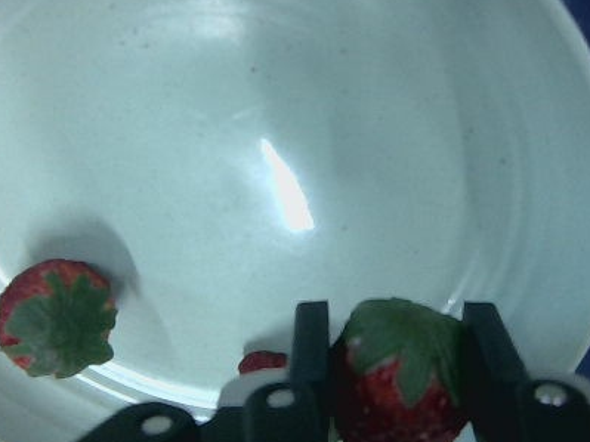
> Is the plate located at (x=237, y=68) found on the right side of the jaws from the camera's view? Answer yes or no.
No.
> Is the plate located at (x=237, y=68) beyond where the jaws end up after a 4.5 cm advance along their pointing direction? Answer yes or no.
No.
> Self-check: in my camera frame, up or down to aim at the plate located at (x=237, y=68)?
Go up to aim at the plate located at (x=237, y=68).
